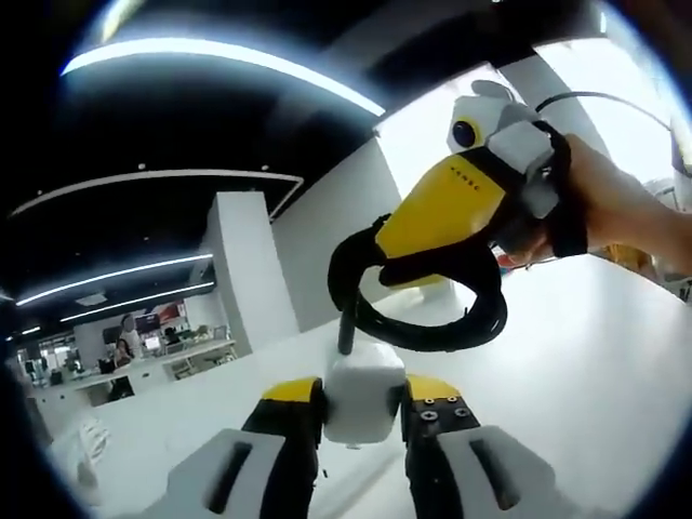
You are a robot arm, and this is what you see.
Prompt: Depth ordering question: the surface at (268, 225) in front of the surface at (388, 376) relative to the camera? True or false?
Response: false

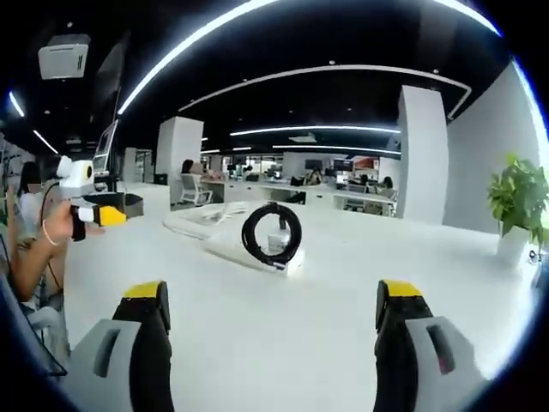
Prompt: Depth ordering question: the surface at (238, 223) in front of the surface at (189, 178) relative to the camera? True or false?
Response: true

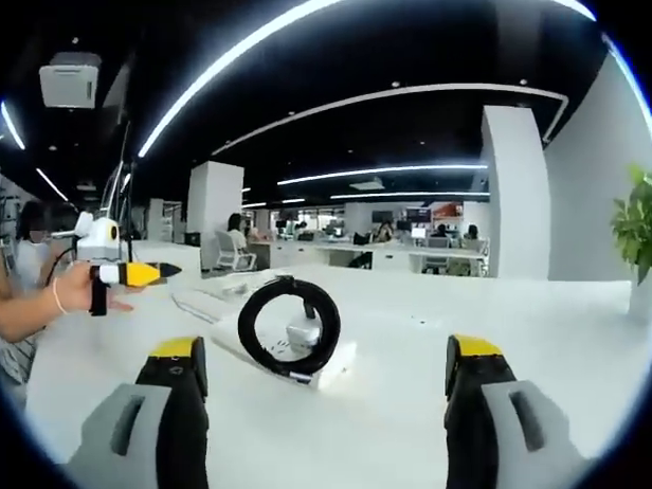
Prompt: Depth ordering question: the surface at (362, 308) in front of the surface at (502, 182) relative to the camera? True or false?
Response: true

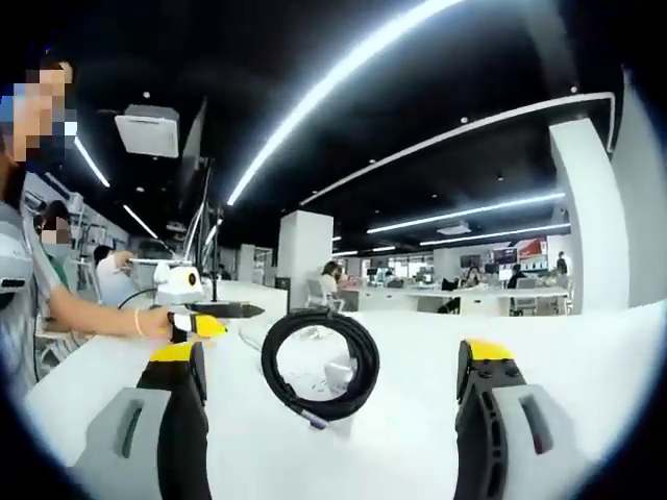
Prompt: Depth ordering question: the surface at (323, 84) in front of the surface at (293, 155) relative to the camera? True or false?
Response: true

